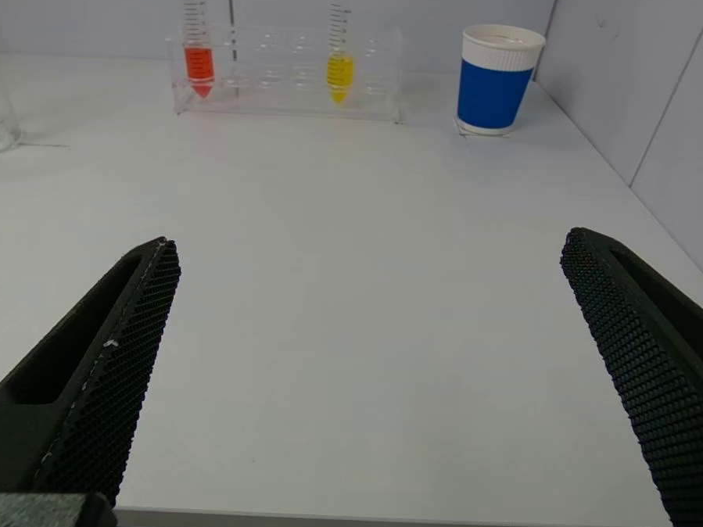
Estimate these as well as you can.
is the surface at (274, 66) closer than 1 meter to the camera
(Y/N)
Y

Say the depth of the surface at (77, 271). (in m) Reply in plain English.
The range from the camera to the surface at (77, 271) is 0.320 meters.

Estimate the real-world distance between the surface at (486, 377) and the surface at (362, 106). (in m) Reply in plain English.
A string stretched from the surface at (486, 377) to the surface at (362, 106) would measure 0.359 meters.

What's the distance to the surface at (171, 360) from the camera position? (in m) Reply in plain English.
The depth of the surface at (171, 360) is 0.268 meters.

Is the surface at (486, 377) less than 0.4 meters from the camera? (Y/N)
Y

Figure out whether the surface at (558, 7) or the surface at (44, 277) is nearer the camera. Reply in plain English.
Measured from the camera, the closer of the surface at (44, 277) and the surface at (558, 7) is the surface at (44, 277).

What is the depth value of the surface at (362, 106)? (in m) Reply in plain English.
The estimated depth of the surface at (362, 106) from the camera is 0.544 meters.

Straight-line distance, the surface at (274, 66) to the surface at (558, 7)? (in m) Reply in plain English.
Going straight from the surface at (274, 66) to the surface at (558, 7) covers 0.356 meters.

